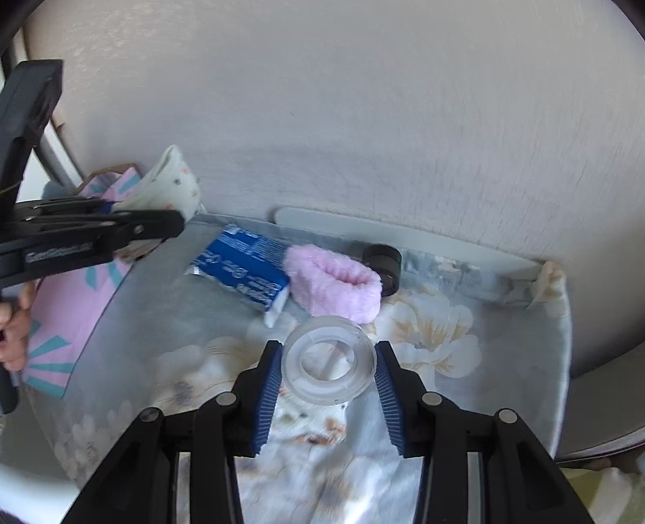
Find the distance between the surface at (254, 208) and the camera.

26.0 cm or so.

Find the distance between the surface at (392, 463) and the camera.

12.5 cm or so.

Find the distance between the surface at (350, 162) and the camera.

18.7 cm or so.

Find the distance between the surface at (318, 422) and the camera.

14.9 cm or so.

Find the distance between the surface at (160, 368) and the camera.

18.8 cm or so.

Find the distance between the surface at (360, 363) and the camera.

11.2 cm or so.

